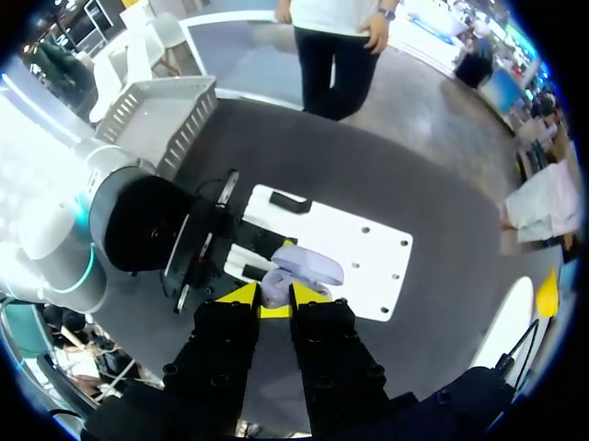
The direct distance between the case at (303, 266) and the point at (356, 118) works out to one hundred thirty-three centimetres.
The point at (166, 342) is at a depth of twenty-seven centimetres.
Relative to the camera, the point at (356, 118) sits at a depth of one hundred fifteen centimetres.
